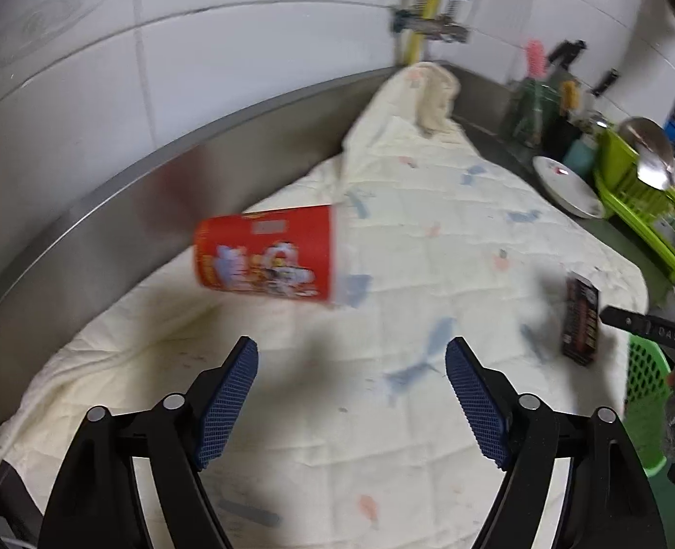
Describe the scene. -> A pale quilted cloth covers a kitchen counter beside a white tiled wall, with a red printed cup and a small dark box above it. Utensils, a white dish and bright green plastic items sit along the right side. Two black gripper fingers with blue textured pads reach in from the bottom.
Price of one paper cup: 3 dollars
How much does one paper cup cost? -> One paper cup costs 3 dollars.
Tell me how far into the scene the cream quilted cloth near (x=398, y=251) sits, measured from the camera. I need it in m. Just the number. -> 0.306
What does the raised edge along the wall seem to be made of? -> It seems to be made of shiny metal, probably stainless steel.
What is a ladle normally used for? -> Scooping and serving liquids
